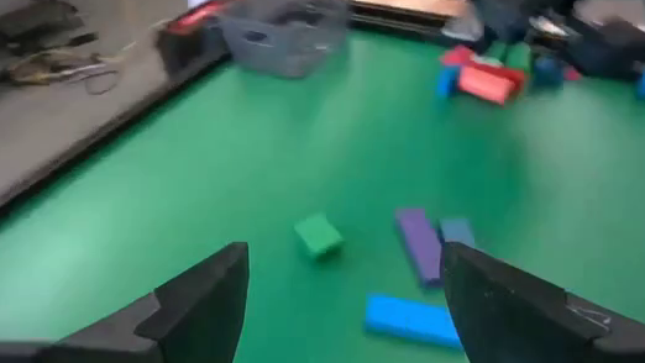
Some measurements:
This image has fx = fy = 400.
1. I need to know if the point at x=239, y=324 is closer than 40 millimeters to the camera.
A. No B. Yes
A
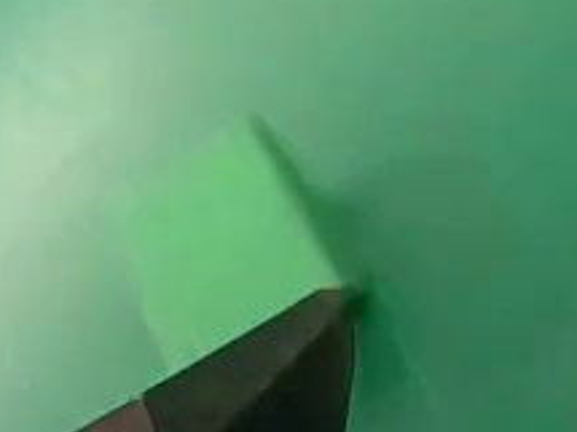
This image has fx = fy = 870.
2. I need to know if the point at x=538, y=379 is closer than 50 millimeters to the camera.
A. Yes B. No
B
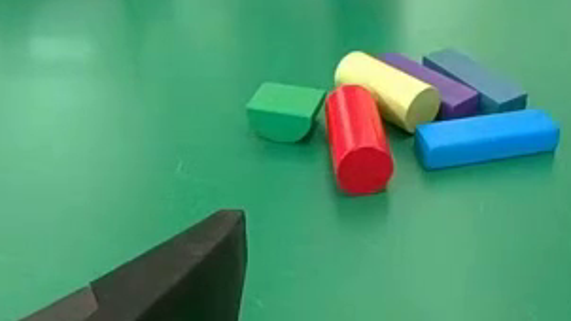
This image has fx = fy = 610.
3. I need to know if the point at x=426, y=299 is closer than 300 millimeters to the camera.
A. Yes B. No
A
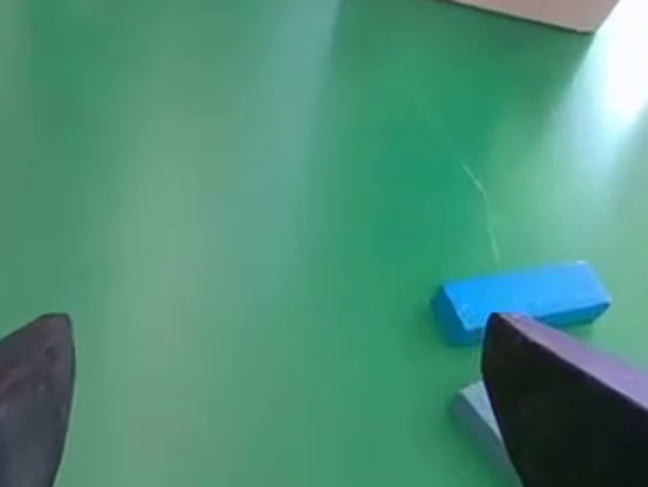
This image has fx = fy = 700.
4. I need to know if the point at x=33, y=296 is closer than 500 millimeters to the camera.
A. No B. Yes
B
